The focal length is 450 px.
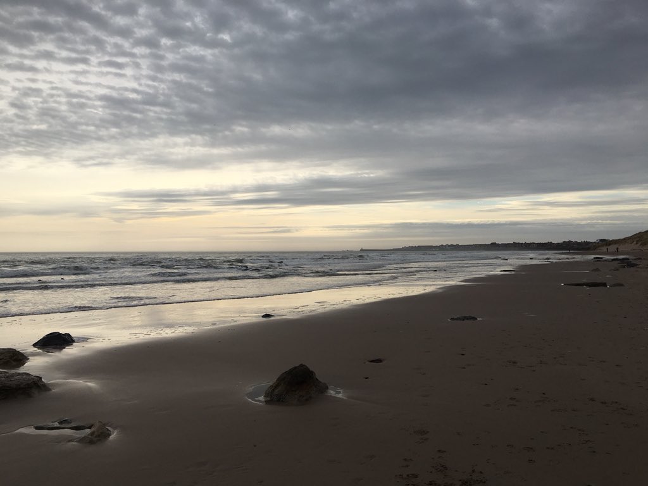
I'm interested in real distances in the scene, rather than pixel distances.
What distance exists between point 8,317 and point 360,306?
999 centimetres

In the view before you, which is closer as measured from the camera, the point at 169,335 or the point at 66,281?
the point at 169,335

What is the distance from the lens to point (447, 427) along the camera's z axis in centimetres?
452

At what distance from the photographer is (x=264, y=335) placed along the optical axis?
9.64 metres

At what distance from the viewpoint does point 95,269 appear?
3712cm

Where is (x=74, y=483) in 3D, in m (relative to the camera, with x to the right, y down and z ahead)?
(-1.98, 1.92, 3.60)

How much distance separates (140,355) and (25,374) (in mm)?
2239

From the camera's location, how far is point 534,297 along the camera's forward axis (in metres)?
15.3

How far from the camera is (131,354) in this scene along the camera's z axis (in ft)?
26.3

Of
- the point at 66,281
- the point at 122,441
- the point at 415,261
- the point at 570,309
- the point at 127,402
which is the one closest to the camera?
the point at 122,441

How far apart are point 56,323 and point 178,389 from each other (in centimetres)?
740

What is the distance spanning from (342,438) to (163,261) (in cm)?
5681

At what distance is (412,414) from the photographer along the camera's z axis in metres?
4.91

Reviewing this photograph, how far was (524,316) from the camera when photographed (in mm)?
11258

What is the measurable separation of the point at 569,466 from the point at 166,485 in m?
3.24

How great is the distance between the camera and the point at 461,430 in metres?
4.44

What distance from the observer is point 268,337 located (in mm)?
9445

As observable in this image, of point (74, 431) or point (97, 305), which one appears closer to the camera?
point (74, 431)

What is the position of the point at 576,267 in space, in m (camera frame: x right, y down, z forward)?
(18.93, 1.83, 34.00)

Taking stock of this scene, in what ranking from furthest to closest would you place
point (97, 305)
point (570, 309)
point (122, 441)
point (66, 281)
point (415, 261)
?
point (415, 261) → point (66, 281) → point (97, 305) → point (570, 309) → point (122, 441)

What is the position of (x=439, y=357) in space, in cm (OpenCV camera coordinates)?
(190, 188, 743)

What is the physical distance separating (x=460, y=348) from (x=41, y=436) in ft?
20.5

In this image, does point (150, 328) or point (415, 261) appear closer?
point (150, 328)
